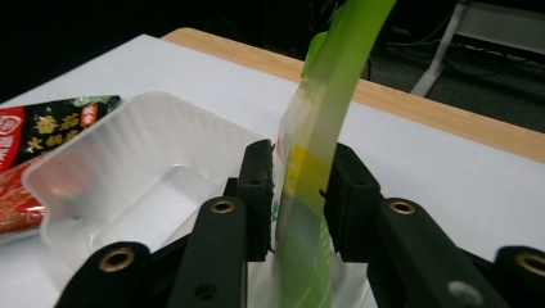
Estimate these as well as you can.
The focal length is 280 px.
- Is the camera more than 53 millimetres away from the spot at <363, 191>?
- Yes.
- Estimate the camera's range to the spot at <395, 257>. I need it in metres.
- Its depth is about 0.061 metres.
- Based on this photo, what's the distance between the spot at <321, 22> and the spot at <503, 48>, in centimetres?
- 102.6 centimetres
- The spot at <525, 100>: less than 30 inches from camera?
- No.
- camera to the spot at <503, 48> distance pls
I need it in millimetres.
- Approximately 1554 millimetres.
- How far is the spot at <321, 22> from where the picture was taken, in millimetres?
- I'd estimate 1735 millimetres.
